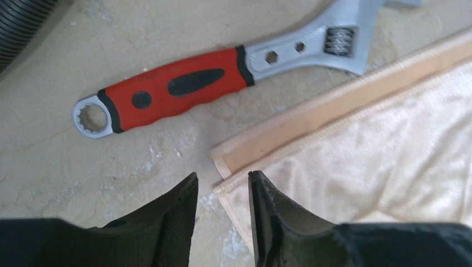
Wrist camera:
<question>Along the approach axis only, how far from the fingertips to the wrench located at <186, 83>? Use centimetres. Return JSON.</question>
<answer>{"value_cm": 5}</answer>
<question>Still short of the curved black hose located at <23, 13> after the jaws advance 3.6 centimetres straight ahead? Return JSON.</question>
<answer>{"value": true}</answer>
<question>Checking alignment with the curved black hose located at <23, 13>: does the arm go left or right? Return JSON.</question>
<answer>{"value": "left"}</answer>
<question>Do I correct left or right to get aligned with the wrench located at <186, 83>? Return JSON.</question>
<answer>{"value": "left"}</answer>
